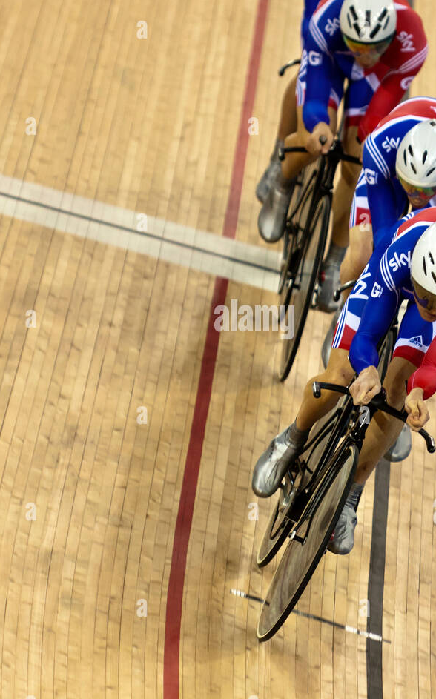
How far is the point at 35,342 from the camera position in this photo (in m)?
8.25

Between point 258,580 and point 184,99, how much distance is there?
12.9 feet

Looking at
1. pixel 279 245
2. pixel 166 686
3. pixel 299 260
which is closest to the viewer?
pixel 166 686

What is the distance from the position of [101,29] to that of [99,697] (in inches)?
209

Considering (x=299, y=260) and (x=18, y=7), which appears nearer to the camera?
(x=299, y=260)

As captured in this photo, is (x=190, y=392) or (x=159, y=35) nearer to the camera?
(x=190, y=392)

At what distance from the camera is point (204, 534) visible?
293 inches

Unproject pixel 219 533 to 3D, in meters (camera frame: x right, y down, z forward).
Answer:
(0.00, 0.74, 7.48)

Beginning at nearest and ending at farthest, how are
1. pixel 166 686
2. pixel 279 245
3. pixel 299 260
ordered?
pixel 166 686 < pixel 299 260 < pixel 279 245

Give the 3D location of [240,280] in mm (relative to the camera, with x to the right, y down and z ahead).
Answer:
(110, -337, 9102)

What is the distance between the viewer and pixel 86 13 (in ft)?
35.9

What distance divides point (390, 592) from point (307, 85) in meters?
2.06

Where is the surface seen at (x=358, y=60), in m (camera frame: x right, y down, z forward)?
(0.53, -1.10, 7.09)

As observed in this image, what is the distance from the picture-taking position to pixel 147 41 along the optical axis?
1084 cm

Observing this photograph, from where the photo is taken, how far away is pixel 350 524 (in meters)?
6.39

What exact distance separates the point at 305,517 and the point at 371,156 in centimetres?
127

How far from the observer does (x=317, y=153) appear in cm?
734

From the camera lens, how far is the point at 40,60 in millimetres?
10416

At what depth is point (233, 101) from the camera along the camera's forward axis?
414 inches

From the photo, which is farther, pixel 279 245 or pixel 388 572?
pixel 279 245

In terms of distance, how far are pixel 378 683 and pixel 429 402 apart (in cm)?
194

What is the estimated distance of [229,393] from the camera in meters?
8.28

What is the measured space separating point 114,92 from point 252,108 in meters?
0.79
